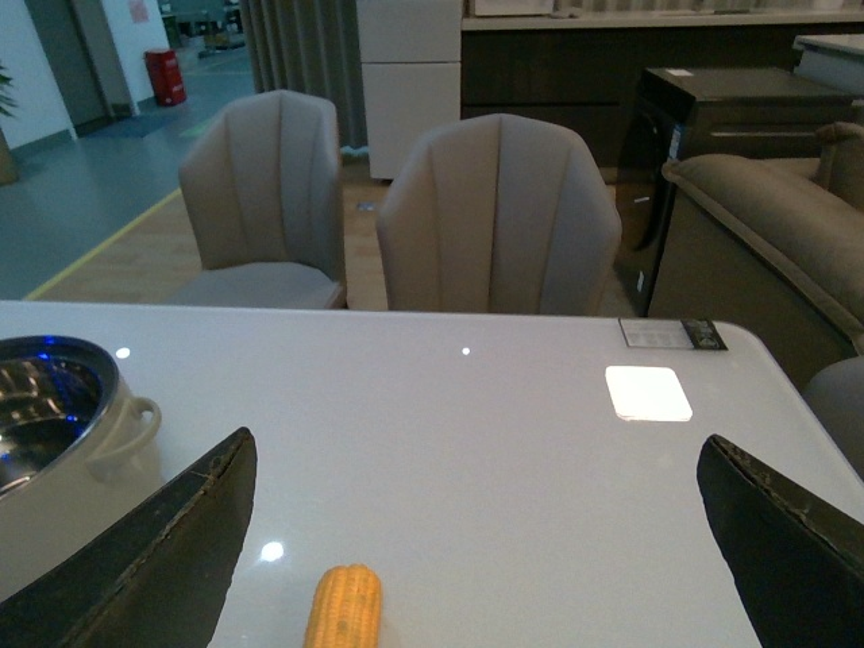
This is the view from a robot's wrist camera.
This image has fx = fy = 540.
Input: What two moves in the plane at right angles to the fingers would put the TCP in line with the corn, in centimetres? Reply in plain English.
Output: 6.9 centimeters left and 28.9 centimeters down, roughly.
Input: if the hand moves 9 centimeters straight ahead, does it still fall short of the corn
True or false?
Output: true
